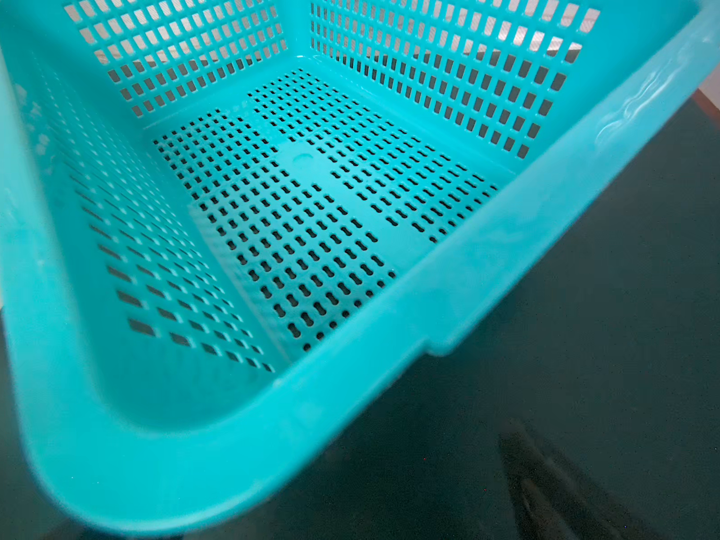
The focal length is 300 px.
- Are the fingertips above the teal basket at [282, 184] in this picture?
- No
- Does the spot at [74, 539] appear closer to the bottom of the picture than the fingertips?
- Yes
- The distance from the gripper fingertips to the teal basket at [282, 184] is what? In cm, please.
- Approx. 18.3 centimetres
